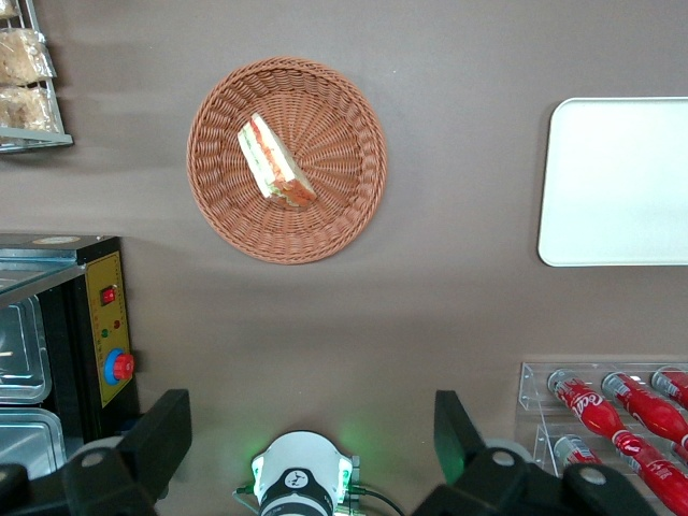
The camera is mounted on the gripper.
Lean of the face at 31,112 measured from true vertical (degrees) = 75°
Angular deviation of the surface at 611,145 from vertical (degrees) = 90°
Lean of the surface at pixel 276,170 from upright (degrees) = 51°
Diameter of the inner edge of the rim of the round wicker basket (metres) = 0.275 m
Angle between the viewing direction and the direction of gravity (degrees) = 13°
